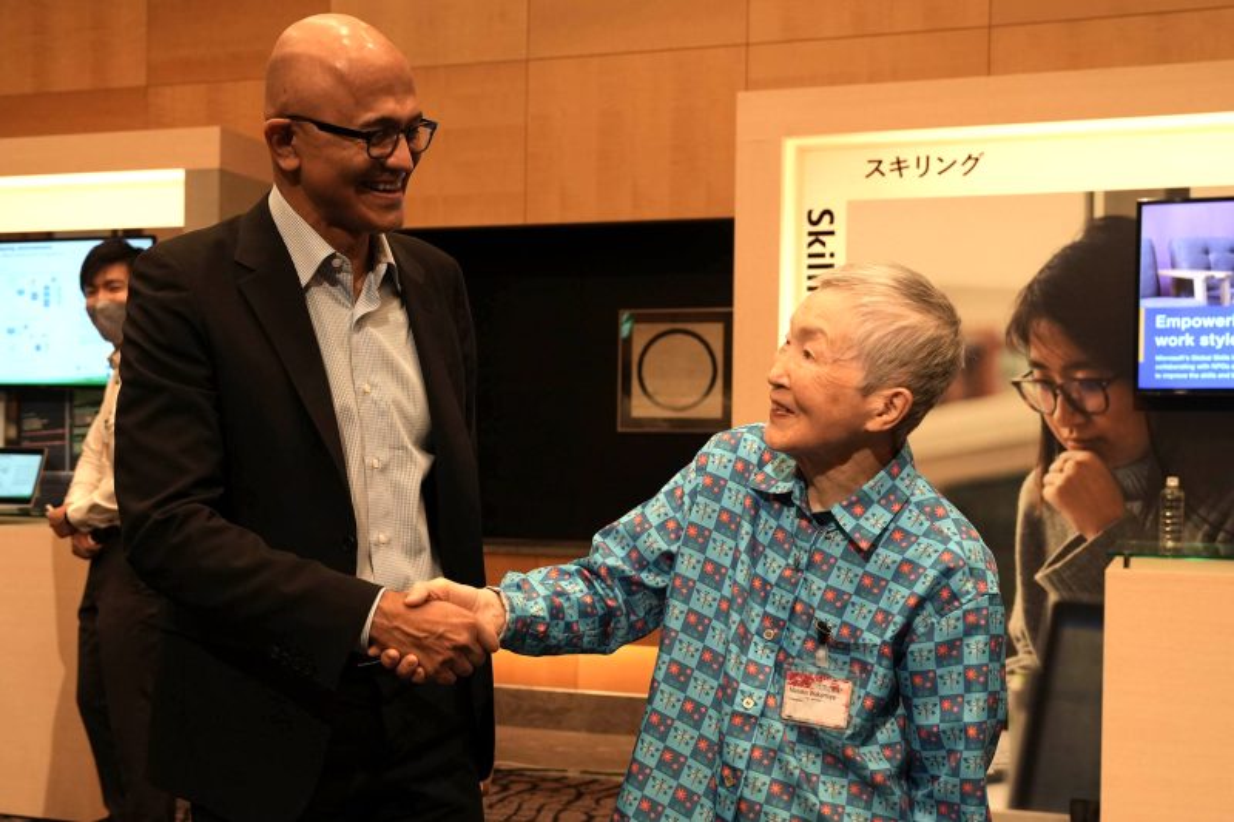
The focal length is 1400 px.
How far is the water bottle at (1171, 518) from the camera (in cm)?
435.2
